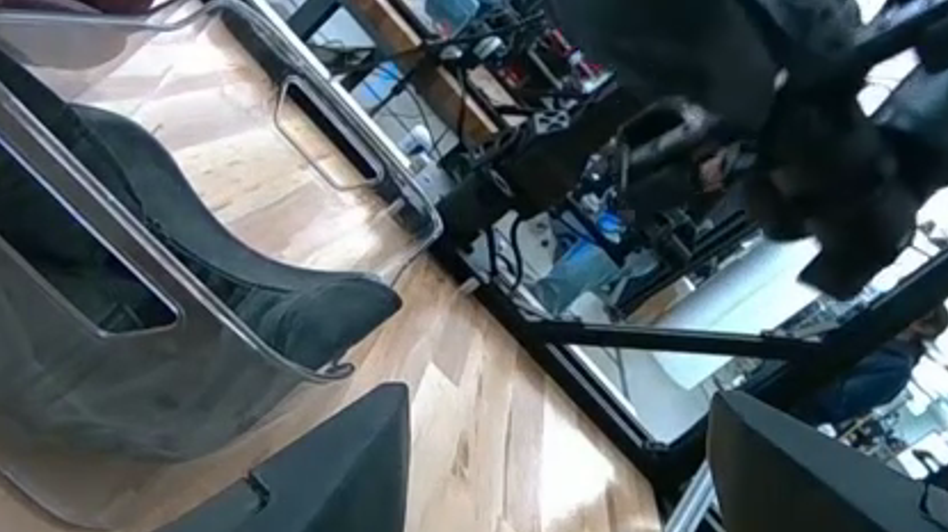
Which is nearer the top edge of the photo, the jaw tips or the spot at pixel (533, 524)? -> the jaw tips
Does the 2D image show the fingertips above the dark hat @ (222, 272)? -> no
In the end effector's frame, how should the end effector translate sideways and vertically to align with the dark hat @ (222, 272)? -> 16.2 centimetres left, 6.2 centimetres down
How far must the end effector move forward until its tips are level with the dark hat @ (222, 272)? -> 26.8 centimetres
